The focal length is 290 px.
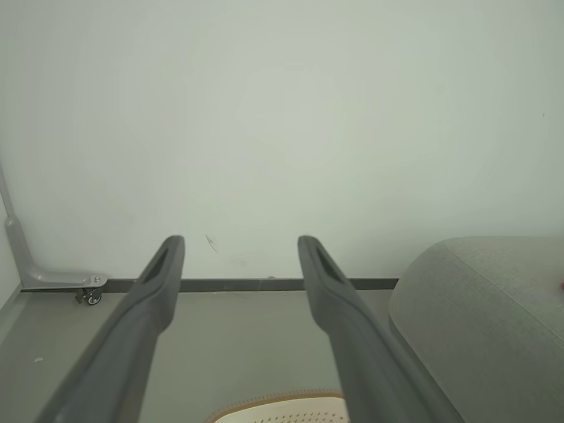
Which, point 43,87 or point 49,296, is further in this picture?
point 49,296

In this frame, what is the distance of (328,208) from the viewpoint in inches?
32.49

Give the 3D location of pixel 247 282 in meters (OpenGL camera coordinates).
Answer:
(-0.109, -0.224, -0.871)

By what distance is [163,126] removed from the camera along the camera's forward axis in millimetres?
633

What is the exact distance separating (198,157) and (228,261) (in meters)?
0.32

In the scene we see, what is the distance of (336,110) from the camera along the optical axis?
2.334 feet

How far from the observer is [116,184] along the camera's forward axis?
2.156ft

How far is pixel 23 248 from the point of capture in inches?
24.53

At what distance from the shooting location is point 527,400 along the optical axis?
425 millimetres

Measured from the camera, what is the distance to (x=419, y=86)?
727 millimetres

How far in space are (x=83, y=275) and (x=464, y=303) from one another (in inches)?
35.12

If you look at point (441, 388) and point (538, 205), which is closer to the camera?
point (441, 388)

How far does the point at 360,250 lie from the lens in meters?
0.92

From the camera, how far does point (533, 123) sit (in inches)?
33.22

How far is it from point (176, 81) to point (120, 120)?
0.507ft

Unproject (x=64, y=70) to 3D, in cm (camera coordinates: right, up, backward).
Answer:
(-45.4, 30.0, -54.4)

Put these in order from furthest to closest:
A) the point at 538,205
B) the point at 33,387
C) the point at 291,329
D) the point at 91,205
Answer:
the point at 538,205
the point at 291,329
the point at 91,205
the point at 33,387

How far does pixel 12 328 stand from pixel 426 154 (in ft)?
3.78

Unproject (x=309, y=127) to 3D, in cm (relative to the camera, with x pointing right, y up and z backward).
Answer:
(6.6, 20.3, -71.5)

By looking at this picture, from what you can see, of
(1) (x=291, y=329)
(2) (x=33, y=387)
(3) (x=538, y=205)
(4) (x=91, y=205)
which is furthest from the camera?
(3) (x=538, y=205)

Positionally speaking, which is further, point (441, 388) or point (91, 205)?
point (91, 205)

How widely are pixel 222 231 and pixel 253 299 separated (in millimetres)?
243

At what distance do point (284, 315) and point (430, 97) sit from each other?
690 millimetres
